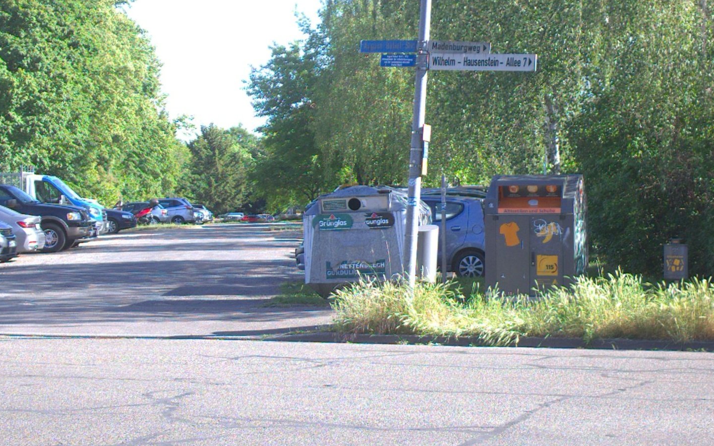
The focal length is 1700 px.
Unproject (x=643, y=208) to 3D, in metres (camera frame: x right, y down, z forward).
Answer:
(4.50, -0.22, 26.70)

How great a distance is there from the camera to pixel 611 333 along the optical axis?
18.9 meters

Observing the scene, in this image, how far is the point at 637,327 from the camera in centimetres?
1892

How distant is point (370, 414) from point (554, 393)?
1993 millimetres

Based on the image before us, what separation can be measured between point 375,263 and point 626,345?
18.3ft

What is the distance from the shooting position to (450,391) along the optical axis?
13.6 m

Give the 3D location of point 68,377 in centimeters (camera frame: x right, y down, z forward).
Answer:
(-254, 135, 1488)

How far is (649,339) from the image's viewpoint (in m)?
18.7

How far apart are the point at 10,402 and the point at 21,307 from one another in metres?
11.8

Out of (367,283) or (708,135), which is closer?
(367,283)

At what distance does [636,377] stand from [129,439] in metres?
5.73

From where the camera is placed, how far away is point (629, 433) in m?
11.1

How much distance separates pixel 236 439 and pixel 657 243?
17.8 m

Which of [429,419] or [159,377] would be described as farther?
[159,377]

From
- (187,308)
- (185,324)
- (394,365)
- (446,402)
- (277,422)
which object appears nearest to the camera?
(277,422)

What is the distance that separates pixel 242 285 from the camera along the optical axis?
1081 inches

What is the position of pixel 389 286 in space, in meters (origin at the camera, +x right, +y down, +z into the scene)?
(0.39, 0.76, 20.42)

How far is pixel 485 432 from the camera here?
36.8 feet

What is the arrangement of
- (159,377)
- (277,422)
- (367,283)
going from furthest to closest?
1. (367,283)
2. (159,377)
3. (277,422)

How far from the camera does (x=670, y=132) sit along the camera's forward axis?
28.0 meters

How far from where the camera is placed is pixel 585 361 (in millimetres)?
16990

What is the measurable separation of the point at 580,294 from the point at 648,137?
8.29 metres

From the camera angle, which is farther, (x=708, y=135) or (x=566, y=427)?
(x=708, y=135)
